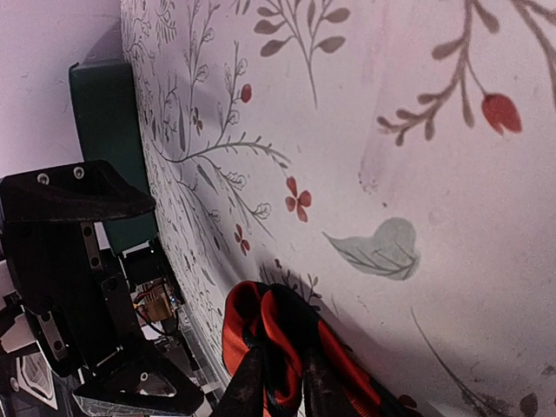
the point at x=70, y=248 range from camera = 14 cm
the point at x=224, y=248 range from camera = 16 cm
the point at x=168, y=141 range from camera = 21 cm
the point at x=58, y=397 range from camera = 261 cm
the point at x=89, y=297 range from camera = 15 cm
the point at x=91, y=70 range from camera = 29 cm
